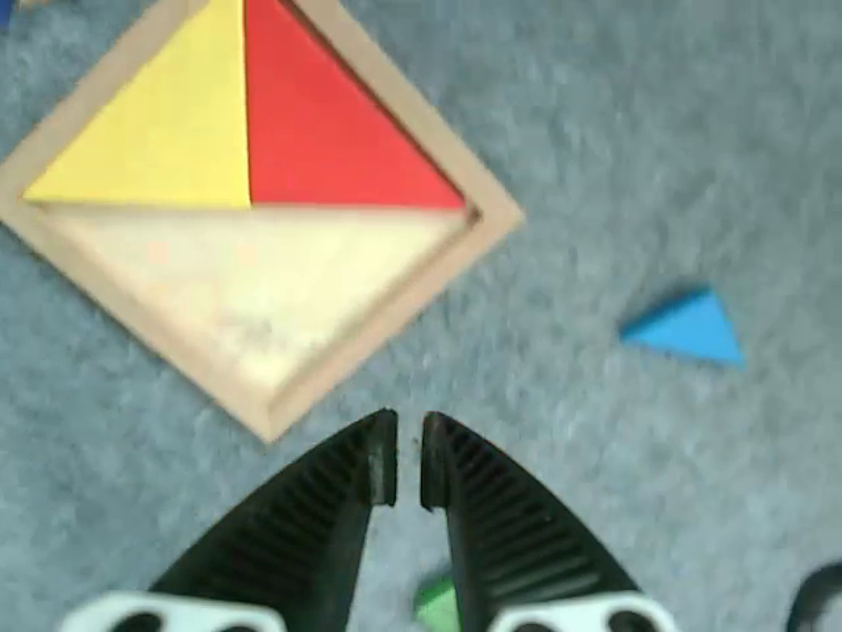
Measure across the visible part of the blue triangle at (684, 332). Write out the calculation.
Actual size ≈ 2.1 cm
Endpoints: (681, 354), (691, 295)
Size in the image = √((691 − 681)² + (354 − 295)²) = 60 px
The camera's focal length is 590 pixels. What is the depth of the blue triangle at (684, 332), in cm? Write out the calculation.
Distance from the camera = focal length × actual size / size in the image = 590 × 2.1 / 60 = 20.6 cm
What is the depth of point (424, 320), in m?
0.208
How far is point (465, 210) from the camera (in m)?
0.193
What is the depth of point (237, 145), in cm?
17.9
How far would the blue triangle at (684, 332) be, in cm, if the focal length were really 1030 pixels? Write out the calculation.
Distance from the camera = focal length × actual size / size in the image = 1030 × 2.1 / 60 = 36.0 cm
